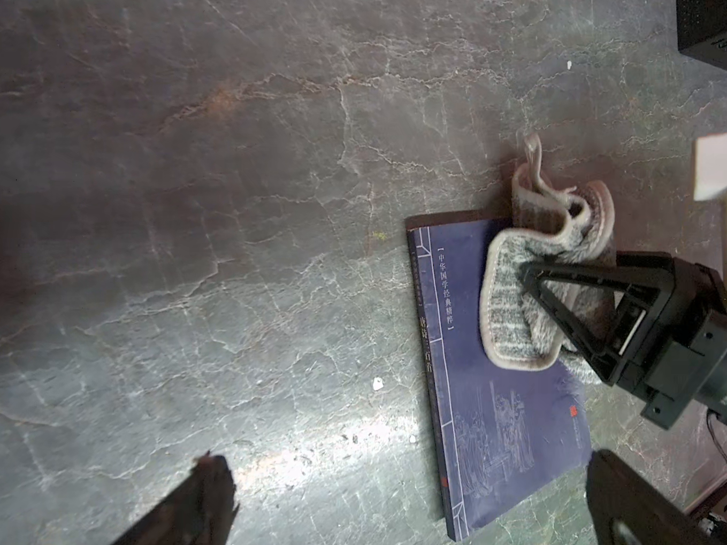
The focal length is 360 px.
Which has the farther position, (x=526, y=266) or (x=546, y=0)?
(x=546, y=0)

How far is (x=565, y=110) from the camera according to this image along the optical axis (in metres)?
0.281

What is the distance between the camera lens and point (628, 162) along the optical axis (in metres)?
0.318

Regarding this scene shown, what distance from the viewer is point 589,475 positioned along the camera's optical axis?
8.8 cm

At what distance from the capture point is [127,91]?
169 mm

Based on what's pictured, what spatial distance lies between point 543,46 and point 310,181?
0.727ft

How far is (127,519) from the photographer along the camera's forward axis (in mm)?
172

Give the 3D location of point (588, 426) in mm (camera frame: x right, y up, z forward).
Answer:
(187, -120, 279)

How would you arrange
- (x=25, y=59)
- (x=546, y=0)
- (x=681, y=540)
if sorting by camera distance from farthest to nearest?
(x=546, y=0)
(x=25, y=59)
(x=681, y=540)

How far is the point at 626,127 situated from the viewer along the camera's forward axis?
12.45 inches

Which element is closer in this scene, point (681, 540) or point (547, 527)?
point (681, 540)

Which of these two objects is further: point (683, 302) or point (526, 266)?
point (526, 266)

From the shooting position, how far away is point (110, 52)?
16.6 cm

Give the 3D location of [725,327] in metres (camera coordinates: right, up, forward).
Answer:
(0.167, -0.024, 0.146)

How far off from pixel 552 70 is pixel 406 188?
17.2cm

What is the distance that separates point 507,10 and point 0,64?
0.932 feet

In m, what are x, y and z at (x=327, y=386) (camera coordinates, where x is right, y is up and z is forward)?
(-0.019, -0.059, 0.205)

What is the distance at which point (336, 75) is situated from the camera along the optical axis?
0.204 m

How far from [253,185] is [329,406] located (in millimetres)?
118

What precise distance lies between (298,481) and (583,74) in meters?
0.360

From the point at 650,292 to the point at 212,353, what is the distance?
22.7cm

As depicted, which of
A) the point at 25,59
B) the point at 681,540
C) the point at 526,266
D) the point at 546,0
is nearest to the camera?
the point at 681,540

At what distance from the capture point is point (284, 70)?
19.3 centimetres
